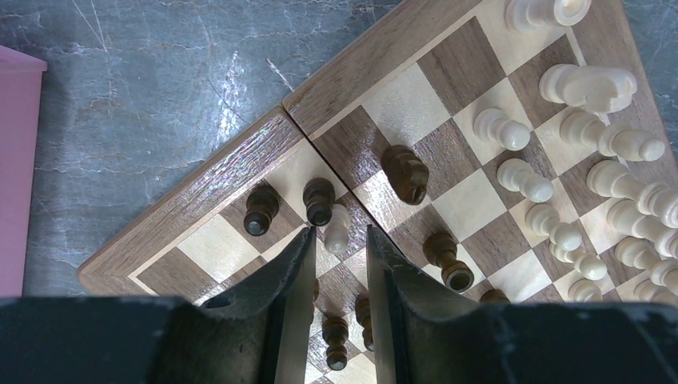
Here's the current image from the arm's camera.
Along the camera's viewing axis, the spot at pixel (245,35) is 16 cm out.
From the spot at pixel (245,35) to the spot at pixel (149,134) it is 7 cm.
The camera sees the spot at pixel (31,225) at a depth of 19 cm.
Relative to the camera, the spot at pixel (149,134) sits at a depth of 18 cm.
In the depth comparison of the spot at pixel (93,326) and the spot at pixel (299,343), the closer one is the spot at pixel (93,326).
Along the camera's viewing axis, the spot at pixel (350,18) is 16 cm out.
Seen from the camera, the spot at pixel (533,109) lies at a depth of 16 cm.
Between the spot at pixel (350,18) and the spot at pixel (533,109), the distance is 10 cm.
